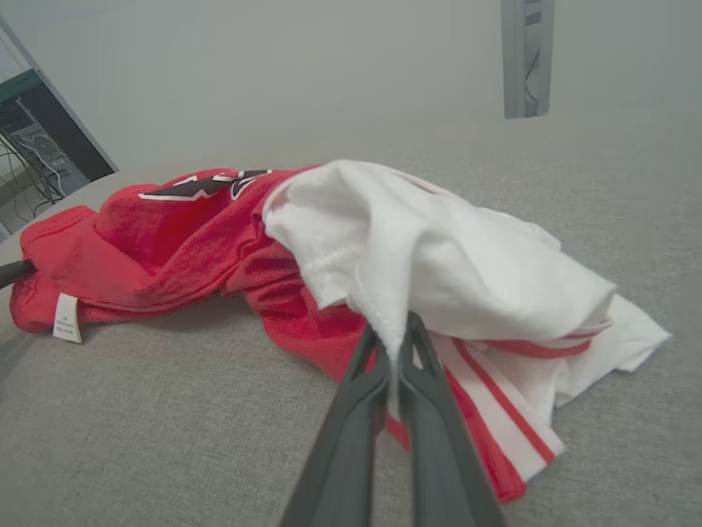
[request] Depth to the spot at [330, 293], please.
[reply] 12.5 cm.
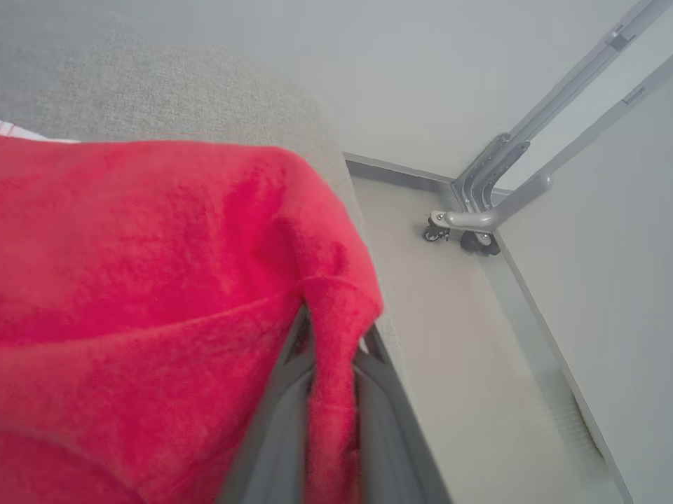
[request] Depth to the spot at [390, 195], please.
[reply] 86.5 cm.
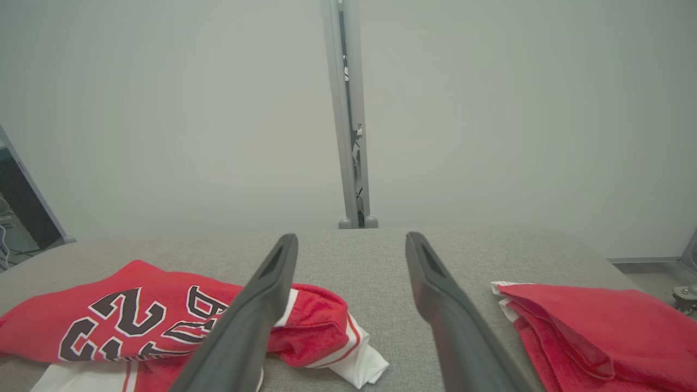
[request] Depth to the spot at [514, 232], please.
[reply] 44.2 cm.
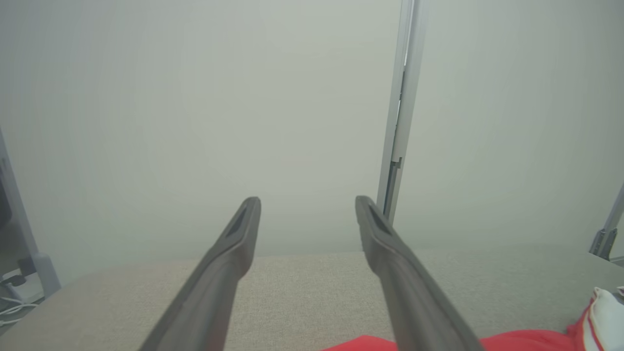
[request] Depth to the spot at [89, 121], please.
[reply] 55.2 cm.
